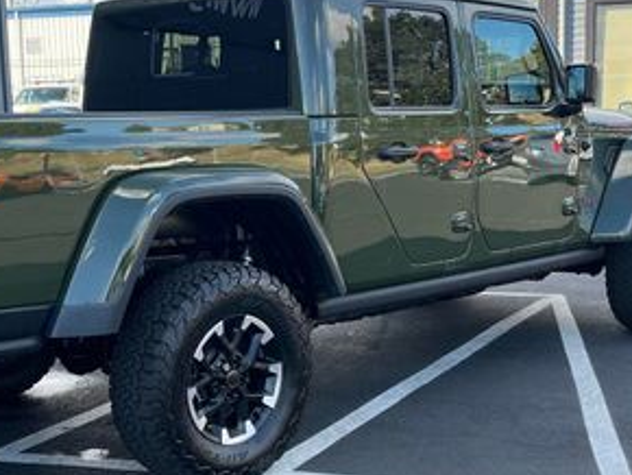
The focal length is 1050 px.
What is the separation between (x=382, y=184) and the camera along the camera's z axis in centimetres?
456

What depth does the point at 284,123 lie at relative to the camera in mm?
4145

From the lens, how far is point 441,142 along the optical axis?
4.88 meters

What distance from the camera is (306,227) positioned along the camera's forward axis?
13.8 feet

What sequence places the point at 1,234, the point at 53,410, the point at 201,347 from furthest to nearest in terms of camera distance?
the point at 53,410 > the point at 201,347 > the point at 1,234

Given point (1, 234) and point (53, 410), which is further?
point (53, 410)

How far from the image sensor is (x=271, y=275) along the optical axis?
4.20 m

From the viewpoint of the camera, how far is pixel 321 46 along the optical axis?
4348 mm

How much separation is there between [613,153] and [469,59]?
144cm

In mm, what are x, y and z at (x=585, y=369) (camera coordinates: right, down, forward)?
(1430, 707, 5771)

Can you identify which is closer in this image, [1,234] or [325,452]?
[1,234]

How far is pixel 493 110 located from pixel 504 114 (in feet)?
0.28

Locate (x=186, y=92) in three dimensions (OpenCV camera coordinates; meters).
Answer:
(-0.63, -0.70, 5.03)

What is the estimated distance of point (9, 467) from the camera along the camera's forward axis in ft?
14.0

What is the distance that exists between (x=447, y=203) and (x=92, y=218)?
78.1 inches

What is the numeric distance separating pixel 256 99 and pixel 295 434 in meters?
1.48

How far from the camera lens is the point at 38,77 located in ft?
149

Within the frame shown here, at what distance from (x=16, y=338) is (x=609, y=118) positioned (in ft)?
14.3

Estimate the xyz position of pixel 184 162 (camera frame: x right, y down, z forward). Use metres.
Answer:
(-0.48, -0.27, 3.79)

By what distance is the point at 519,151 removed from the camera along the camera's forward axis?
540 centimetres

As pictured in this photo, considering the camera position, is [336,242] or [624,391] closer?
[336,242]

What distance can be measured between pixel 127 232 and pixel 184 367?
0.54 meters

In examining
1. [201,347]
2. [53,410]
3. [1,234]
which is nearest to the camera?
[1,234]
